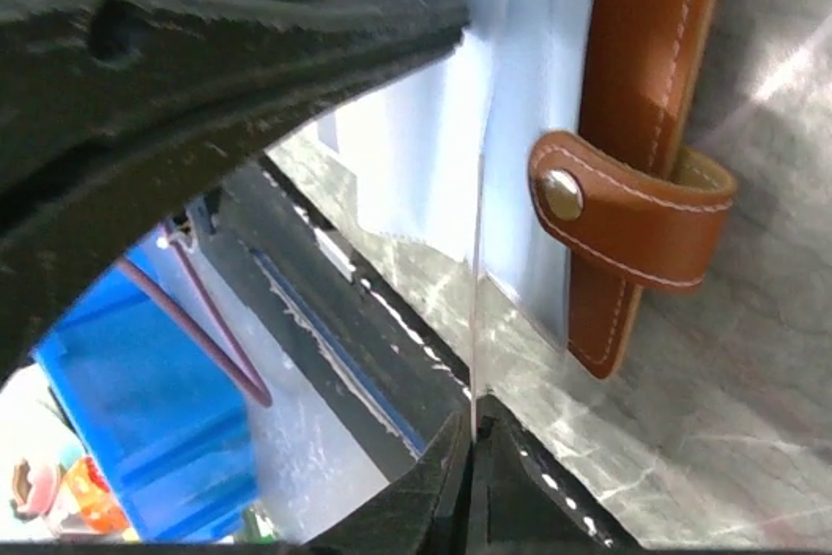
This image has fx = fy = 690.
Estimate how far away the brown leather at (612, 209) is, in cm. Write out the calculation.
Actual size ≈ 3.5 cm
Edge pixels: (533, 198), (720, 226)
Size in pixels = √((720 - 533)² + (226 - 198)²) = 189 px
Distance from the camera = focal length · actual size / size in pixels = 690 · 3.5 / 189 = 12.8 cm
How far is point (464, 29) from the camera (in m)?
0.14
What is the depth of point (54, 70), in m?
0.08
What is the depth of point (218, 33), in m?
0.10
